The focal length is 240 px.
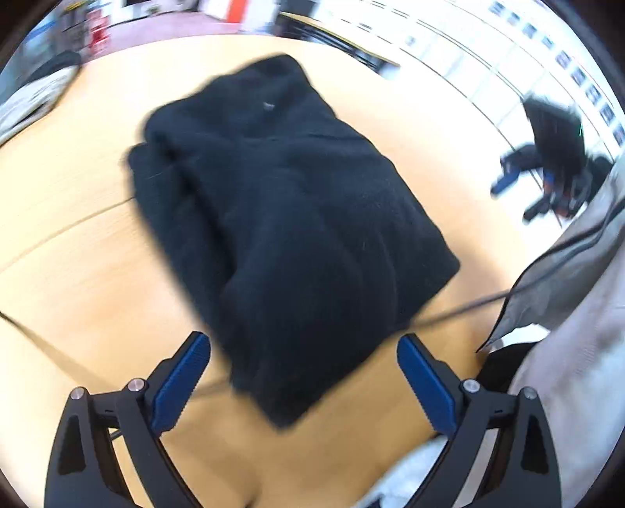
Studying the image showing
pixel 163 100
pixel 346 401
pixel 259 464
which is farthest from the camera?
pixel 163 100

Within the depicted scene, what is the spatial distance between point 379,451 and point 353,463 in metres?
0.033

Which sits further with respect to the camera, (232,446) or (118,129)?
(118,129)

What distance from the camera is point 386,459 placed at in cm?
19.7

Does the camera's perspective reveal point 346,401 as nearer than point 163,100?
Yes

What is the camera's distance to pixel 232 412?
0.586 ft

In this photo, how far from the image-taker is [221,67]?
381 millimetres

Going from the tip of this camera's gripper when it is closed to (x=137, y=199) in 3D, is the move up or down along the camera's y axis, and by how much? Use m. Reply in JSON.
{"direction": "up", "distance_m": 0.109}

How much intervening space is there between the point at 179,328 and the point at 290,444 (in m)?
0.147

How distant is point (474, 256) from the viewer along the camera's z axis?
0.396 metres

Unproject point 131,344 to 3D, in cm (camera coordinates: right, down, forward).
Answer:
(-15.3, 6.9, 16.8)

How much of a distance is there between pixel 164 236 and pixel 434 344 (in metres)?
0.345

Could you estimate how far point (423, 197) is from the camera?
0.401 m

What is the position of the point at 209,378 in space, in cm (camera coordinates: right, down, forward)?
(-8.1, 9.7, 18.4)

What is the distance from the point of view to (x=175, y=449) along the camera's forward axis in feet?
0.478

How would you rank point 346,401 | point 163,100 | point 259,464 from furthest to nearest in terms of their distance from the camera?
1. point 163,100
2. point 346,401
3. point 259,464

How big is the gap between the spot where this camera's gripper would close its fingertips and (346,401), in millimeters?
136

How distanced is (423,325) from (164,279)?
0.307 m

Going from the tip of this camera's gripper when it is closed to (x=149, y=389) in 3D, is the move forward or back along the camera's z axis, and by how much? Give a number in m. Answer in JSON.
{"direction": "back", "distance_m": 0.065}

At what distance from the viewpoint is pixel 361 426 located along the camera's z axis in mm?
207

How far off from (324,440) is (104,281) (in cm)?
26.8

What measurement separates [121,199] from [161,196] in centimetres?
6.3

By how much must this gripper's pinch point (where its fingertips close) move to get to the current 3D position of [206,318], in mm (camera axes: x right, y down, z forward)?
(-83, 9, 62)

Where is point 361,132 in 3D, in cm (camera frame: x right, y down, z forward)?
(11.7, -27.0, 41.9)

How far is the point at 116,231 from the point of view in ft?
0.656

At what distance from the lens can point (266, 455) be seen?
0.170 meters
